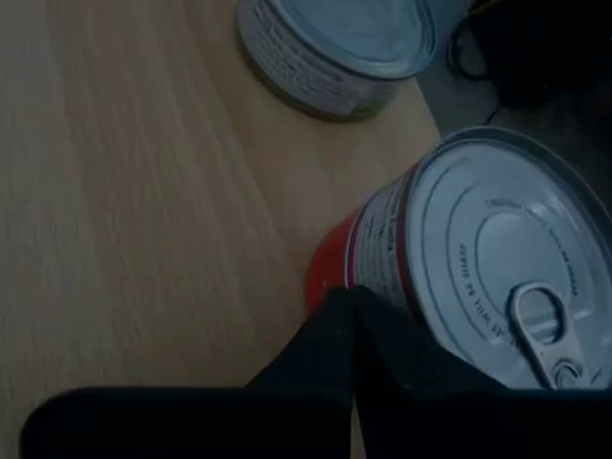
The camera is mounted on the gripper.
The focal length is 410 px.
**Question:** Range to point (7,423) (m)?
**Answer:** 0.104

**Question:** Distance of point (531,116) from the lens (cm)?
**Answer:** 191.5

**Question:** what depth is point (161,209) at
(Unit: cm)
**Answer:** 14.1

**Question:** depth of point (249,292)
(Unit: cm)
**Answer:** 14.5

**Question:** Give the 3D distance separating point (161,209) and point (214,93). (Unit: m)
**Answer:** 0.056

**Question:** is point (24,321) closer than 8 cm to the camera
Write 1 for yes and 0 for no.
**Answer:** 0

